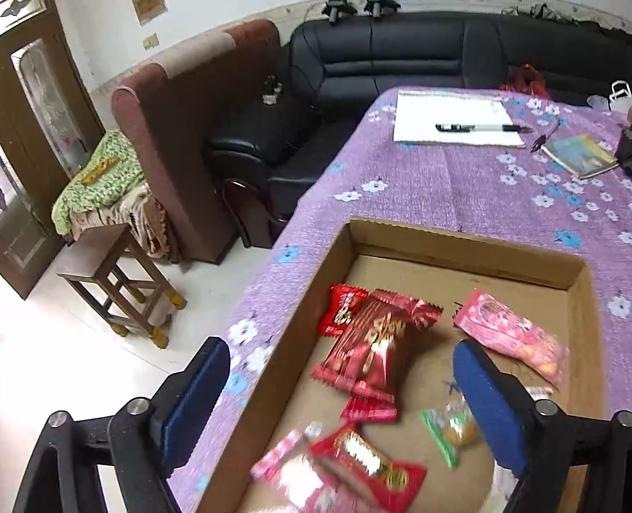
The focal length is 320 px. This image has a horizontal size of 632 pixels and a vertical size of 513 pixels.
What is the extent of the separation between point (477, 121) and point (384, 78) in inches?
37.58

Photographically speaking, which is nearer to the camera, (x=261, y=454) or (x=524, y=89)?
(x=261, y=454)

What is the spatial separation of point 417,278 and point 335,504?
0.18 m

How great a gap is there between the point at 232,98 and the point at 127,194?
0.72 metres

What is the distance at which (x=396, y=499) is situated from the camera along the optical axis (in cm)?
13.4

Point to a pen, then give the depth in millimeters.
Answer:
(460,127), 391 millimeters

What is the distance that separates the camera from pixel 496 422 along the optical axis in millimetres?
70

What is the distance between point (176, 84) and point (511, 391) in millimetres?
1243

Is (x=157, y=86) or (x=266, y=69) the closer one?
(x=157, y=86)

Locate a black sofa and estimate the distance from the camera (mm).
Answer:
(423, 56), 1076 mm

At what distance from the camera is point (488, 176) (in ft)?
1.05

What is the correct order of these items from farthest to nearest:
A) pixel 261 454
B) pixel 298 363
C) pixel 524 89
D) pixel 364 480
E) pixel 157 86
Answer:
pixel 157 86 → pixel 524 89 → pixel 298 363 → pixel 261 454 → pixel 364 480

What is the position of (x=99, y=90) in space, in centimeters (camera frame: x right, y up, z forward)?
(-204.9, 151.0, 212.5)

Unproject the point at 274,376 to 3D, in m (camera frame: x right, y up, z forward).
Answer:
(-0.027, -0.076, 0.190)

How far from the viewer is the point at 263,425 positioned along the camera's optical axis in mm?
180

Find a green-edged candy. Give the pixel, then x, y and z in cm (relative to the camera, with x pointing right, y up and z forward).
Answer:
[449,428], at (7.5, -10.0, 15.1)

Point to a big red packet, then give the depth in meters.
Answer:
(377, 344), 0.181 meters

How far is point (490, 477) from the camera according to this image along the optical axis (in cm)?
13.3

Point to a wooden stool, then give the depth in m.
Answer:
(98,251), 0.970 m

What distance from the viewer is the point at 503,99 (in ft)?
1.47

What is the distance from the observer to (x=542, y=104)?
15.91 inches

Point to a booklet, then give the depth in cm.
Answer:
(581, 155), 30.4 cm

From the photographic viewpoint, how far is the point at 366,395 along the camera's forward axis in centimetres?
17.3
